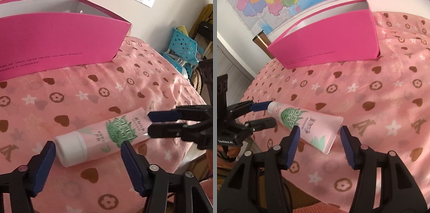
(1) From where this photo was taken, how far away is the pink box at (44, 47)? Reply in plain English.
Solution: Looking through the camera, the pink box at (44, 47) is about 162 millimetres away.
(2) Distance, the pink box at (44, 47) to the spot at (113, 173)? Reply in plain English.
Solution: Measured in 3D, the distance from the pink box at (44, 47) to the spot at (113, 173) is 198 millimetres.
(3) How far back from the lens is the bed at (26, 109)? Reply in plain English.
Solution: By my estimate, the bed at (26, 109) is 143 millimetres from the camera.
